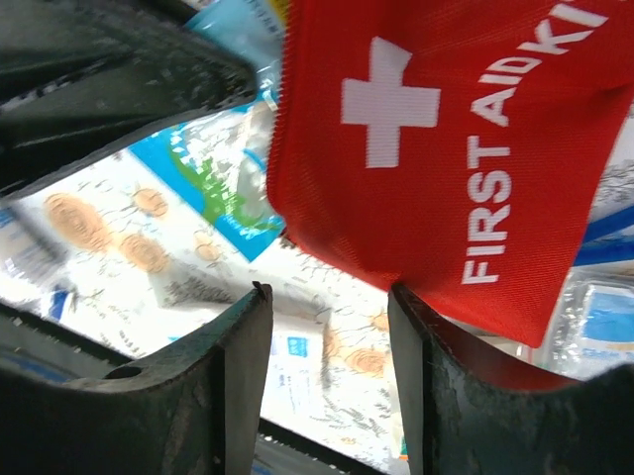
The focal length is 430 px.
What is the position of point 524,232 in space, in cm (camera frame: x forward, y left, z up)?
(14.1, -7.0, 0.2)

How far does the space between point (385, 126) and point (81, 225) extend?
0.656 feet

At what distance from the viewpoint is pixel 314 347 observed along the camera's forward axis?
0.230 meters

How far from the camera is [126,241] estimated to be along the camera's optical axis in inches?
9.69

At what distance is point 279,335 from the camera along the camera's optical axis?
0.754 ft

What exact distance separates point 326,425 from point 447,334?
242 mm

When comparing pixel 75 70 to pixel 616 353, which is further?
pixel 616 353

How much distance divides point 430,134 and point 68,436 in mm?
115

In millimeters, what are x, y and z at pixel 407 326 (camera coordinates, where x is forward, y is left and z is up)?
(110, -24, -23)

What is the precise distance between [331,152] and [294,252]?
0.105m

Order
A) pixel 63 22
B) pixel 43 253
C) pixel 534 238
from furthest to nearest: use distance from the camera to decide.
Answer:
1. pixel 43 253
2. pixel 534 238
3. pixel 63 22

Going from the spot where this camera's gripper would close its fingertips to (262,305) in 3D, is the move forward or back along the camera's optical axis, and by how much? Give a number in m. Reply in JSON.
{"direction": "back", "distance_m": 0.021}

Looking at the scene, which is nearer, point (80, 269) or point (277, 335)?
point (277, 335)

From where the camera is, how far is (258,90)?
126mm

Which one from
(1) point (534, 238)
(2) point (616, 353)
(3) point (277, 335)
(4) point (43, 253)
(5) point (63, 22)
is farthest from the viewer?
(4) point (43, 253)

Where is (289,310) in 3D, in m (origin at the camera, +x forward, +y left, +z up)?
(0.244, 0.015, -0.041)

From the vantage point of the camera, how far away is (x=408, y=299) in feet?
0.405

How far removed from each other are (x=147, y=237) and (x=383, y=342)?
0.144 m

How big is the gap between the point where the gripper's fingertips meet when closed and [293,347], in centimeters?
9.4

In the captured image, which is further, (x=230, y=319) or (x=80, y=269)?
(x=80, y=269)

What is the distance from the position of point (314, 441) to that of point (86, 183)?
24.7 centimetres

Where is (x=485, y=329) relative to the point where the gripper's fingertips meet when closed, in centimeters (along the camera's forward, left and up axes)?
(1.3, -6.1, -1.5)

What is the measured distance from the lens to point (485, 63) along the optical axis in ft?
0.391

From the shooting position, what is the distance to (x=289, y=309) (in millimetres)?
243

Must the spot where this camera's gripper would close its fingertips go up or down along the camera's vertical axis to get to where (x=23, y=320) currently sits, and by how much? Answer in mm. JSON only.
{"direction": "down", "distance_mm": 44}

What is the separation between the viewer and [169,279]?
0.256m

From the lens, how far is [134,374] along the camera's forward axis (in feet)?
0.244
